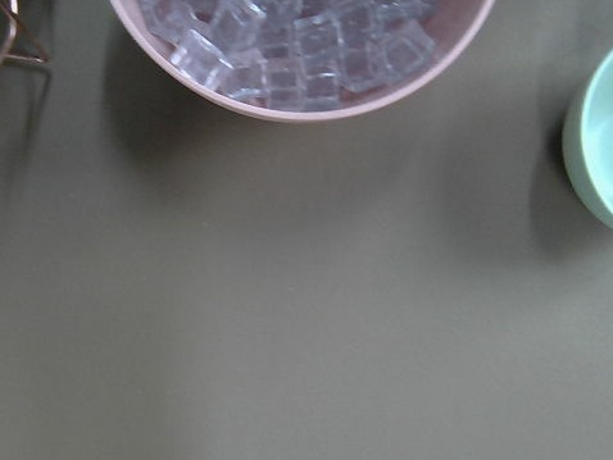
The range from the camera to pixel x=357, y=260 is 37cm.
Pixel x=150, y=67 has a depth from the camera of 36cm.
The range from the camera to pixel x=590, y=299 is 39cm.
The z-distance from the camera to pixel x=434, y=92 is 38cm.
The range from the camera to pixel x=494, y=124 is 39cm.
From the lens, pixel x=508, y=62 is about 39cm away.
The range from the camera to pixel x=36, y=399 is 34cm.
